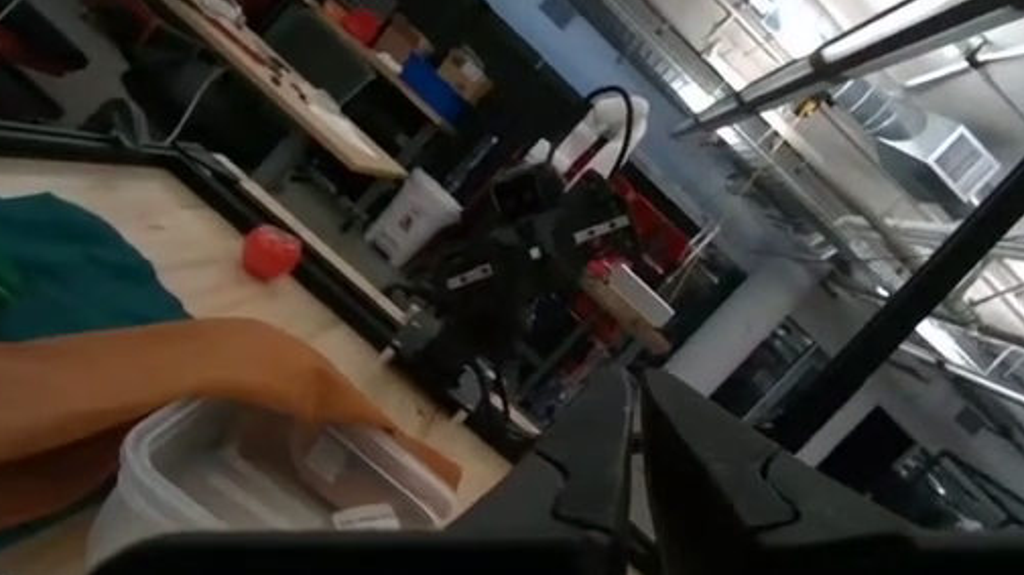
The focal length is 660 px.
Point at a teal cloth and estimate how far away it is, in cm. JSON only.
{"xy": [90, 285], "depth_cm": 43.9}
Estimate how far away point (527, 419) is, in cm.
95.6
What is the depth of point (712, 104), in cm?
453.1
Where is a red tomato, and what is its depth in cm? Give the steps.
Pixel: (271, 250)
Edge pixels: (244, 241), (293, 265)
Size in pixels = √((293 - 244)² + (265 - 241)²) = 55 px
Real size ≈ 5.1 cm
Depth = focal length · real size / size in pixels = 660 · 5.1 / 55 = 61.2 cm
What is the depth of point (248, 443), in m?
0.414
